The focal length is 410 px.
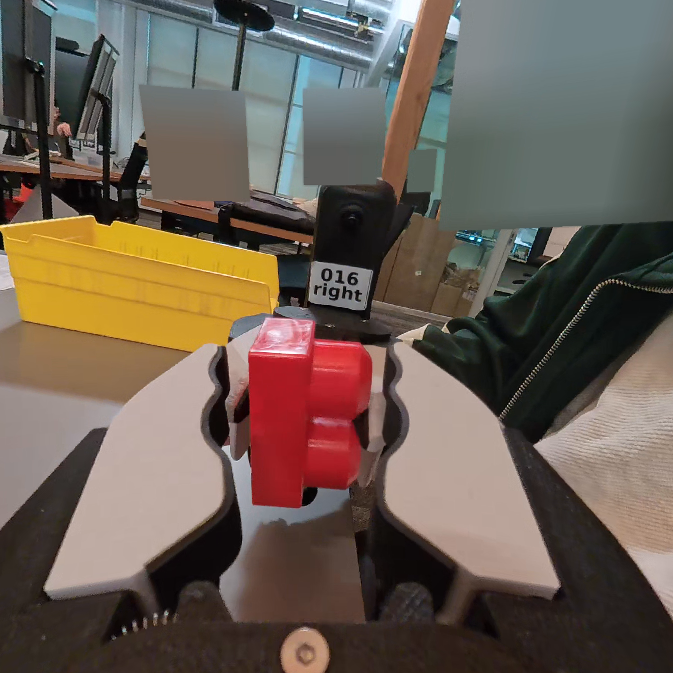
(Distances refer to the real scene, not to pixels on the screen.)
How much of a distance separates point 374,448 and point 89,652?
101mm

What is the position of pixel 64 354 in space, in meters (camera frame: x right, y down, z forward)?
(-0.279, 0.022, 0.401)

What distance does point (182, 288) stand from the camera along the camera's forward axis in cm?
44.3

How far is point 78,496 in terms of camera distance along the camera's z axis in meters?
0.070

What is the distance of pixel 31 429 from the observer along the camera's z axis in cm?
28.3

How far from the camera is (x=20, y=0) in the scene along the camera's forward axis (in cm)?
102.4

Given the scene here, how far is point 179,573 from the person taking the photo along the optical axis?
61mm

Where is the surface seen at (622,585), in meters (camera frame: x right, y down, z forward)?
(0.042, 0.038, 0.060)

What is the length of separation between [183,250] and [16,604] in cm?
62.2

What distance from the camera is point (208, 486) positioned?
0.073 m

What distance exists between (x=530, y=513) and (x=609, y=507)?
0.206 meters

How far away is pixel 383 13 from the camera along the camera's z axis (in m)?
4.677

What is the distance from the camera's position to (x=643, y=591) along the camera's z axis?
60 millimetres

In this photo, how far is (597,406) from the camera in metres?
0.263

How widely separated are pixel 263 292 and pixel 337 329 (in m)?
0.238

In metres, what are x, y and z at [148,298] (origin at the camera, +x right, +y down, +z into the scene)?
(-0.209, -0.037, 0.446)
